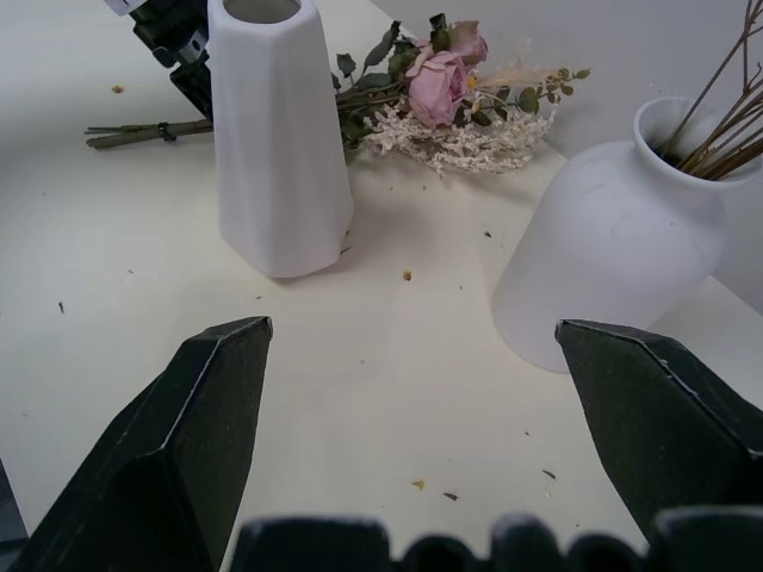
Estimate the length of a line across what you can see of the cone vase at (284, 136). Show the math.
Actual size: about 5.9 cm
Edge pixels: (215, 141), (340, 133)
Apparent size = sqrt((340 - 215)^2 + (141 - 133)^2) = 125 px
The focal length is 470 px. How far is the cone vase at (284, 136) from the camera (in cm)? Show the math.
Distance = focal length * actual size / apparent size = 470 * 5.9 / 125 = 22.2 cm
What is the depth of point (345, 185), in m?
0.259
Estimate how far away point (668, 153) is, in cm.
19.8
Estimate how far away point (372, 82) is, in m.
0.340
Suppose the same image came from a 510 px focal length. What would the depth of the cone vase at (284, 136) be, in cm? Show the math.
Distance = focal length * actual size / apparent size = 510 * 5.9 / 125 = 24.1 cm
